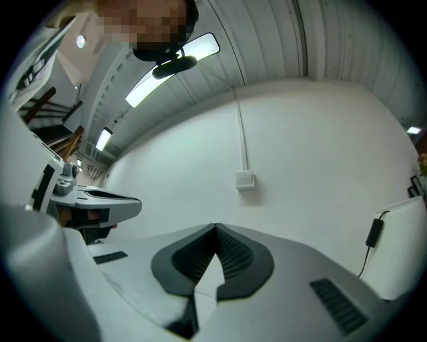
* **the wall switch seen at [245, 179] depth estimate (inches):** 17
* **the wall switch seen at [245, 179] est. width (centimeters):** 8
